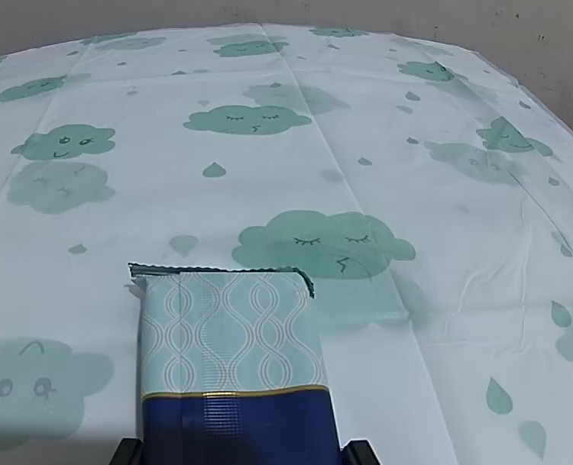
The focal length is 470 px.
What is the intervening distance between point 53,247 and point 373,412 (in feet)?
0.469

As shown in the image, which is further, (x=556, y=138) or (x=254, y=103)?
(x=556, y=138)

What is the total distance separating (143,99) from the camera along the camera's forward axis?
11.86 inches

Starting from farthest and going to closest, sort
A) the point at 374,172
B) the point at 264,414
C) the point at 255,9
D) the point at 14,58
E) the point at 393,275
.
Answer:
the point at 255,9
the point at 14,58
the point at 374,172
the point at 393,275
the point at 264,414

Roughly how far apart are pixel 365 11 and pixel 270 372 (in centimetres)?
114.8

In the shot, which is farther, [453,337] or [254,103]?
[254,103]

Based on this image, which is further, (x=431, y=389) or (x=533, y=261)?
(x=533, y=261)

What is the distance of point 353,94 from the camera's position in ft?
1.072

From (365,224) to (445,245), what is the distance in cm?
3.7

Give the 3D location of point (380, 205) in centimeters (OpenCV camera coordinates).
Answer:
(4.4, -1.4, 21.9)

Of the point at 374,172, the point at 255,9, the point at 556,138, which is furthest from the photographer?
the point at 255,9

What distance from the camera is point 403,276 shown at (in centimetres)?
18.2

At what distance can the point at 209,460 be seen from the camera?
0.099 m

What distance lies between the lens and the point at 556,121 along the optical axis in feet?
1.168

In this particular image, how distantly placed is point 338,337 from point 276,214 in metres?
0.070

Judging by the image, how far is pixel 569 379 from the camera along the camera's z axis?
0.149 meters

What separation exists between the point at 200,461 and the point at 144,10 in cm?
111.2

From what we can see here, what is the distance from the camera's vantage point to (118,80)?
0.333m

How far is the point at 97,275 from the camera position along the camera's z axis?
0.558 ft

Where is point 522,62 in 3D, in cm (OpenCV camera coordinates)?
(68.7, -52.4, 119.7)

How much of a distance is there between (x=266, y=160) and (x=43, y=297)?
130 mm

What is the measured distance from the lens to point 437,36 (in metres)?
1.134

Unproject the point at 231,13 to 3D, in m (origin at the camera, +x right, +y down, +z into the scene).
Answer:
(-0.115, -0.531, 1.036)
